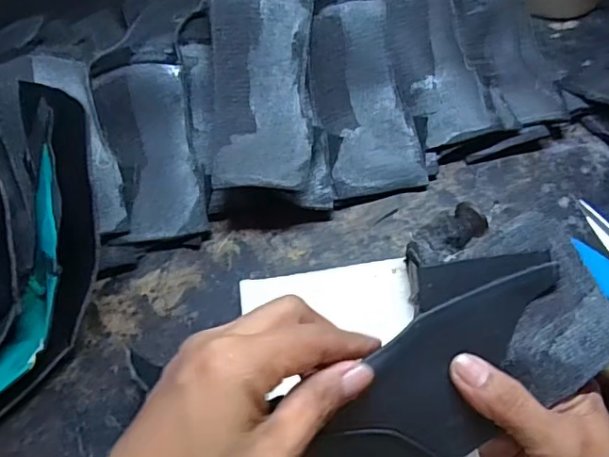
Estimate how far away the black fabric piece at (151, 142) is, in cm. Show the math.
Edge pixels: (133, 64), (166, 241)
Real size ≈ 16.1 cm
Size in the image = √((166 - 133)² + (241 - 64)²) = 180 px
Focal length ≈ 530 px
Depth = focal length × real size / size in the image = 530 × 16.1 / 180 = 47.4 cm
